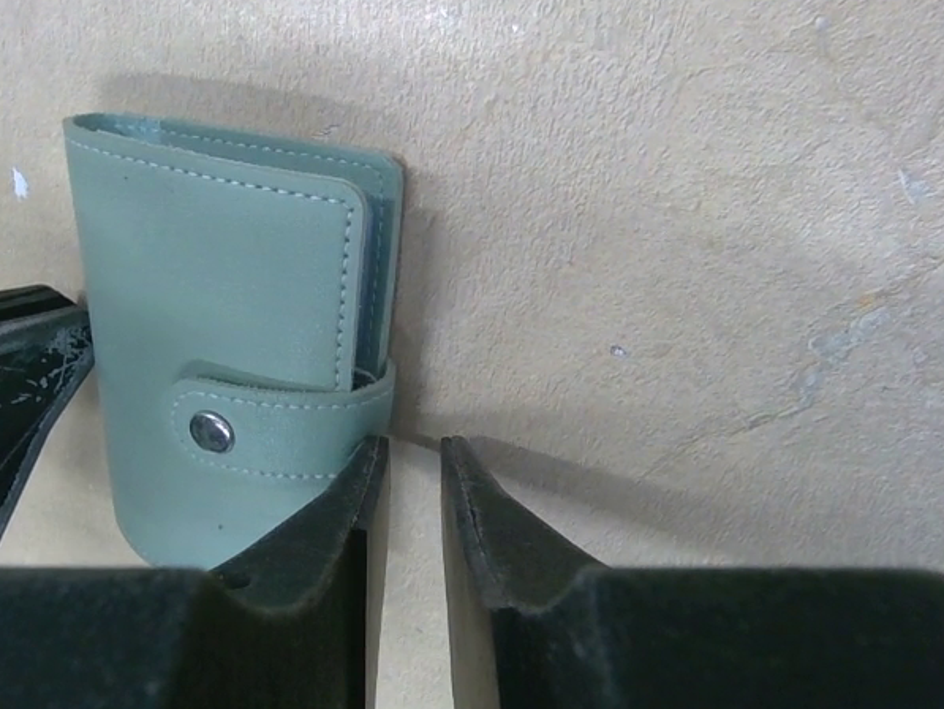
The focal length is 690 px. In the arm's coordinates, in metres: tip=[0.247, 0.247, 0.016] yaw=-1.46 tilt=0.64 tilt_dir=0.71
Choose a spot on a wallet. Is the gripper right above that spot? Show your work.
Wallet: at (237, 222)
Spot straight below the gripper: (426, 435)
Error right in the image: about -0.028 m
Error up in the image: about 0.049 m
Image right, in the arm's axes = (cos(yaw), sin(yaw)) = (cos(-1.46), sin(-1.46)) = (0.111, -0.994)
Image up, in the arm's axes = (-sin(yaw), cos(yaw)) = (0.994, 0.111)
Move = error right * image right + error up * image up = -0.028 * (0.111, -0.994) + 0.049 * (0.994, 0.111) = (0.046, 0.033) m
Target = tip + move = (0.247, 0.247) + (0.046, 0.033) = (0.293, 0.280) m
Length of the move = sqrt(0.046^2 + 0.033^2) = 0.057 m
Lined up (within 0.02 m)? 0.057 >= 0.02, so no
